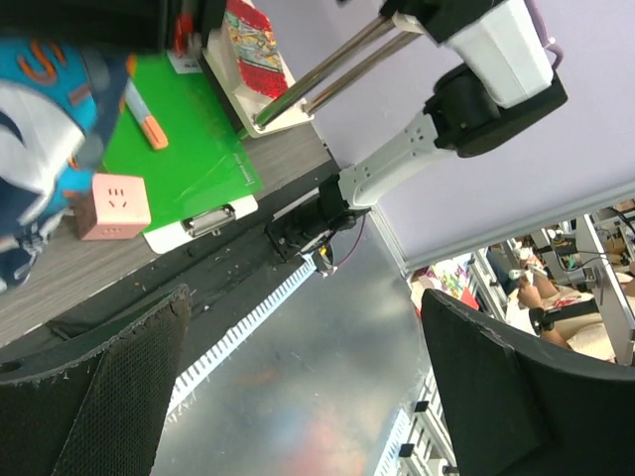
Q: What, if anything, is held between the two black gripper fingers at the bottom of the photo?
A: Nothing
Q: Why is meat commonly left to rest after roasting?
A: Resting allows the juices to redistribute, so that less liquid is lost when the meat is carved.
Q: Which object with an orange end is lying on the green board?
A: A marker-like pen
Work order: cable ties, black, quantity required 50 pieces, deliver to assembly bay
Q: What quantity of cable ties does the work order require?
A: 50 pieces
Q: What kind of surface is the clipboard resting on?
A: A grey, wood-grained tabletop
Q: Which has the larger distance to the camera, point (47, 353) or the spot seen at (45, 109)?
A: The spot seen at (45, 109).
